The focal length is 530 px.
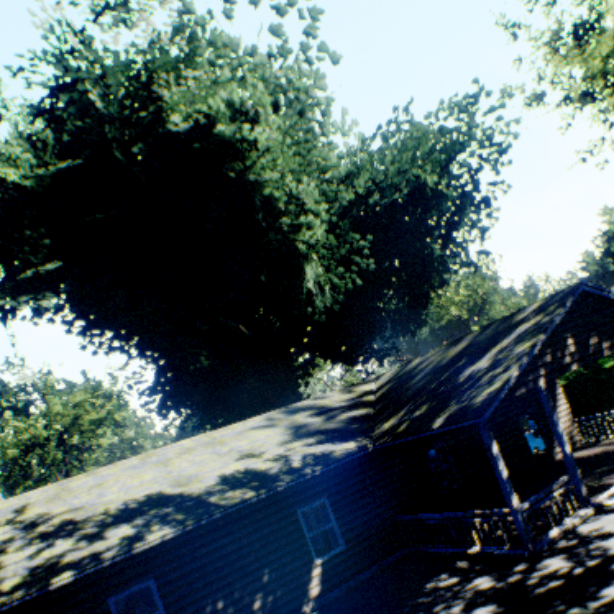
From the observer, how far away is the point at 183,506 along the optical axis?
12638mm

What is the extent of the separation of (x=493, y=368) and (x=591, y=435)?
1235cm

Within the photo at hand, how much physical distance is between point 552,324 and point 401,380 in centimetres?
708

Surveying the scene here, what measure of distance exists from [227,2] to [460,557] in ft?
82.1

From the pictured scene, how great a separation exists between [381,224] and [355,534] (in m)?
17.0

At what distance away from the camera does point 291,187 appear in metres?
21.0

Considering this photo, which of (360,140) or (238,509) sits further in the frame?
(360,140)

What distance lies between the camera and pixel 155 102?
78.6 feet

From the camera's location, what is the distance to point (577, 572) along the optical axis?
30.7 feet

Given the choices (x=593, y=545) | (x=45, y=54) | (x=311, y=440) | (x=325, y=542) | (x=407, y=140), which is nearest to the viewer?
(x=593, y=545)

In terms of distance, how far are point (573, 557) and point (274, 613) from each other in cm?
757

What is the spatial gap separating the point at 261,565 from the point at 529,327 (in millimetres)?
9626

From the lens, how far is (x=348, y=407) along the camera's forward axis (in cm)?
1882

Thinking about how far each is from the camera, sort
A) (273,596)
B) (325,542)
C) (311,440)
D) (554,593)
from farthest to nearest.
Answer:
(325,542), (311,440), (273,596), (554,593)

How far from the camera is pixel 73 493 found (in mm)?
15212

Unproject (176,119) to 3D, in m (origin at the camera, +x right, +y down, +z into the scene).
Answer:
(-4.70, -6.76, 21.78)

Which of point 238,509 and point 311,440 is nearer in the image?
point 238,509

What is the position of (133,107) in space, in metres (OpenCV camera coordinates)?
(-6.78, -7.74, 23.79)

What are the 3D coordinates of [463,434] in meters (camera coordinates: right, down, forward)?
(5.57, 4.53, 17.63)

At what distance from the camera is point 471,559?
1238cm

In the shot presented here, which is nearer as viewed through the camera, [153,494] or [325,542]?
[153,494]

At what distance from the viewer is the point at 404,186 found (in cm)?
2665

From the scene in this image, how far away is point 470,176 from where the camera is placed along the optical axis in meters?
24.2
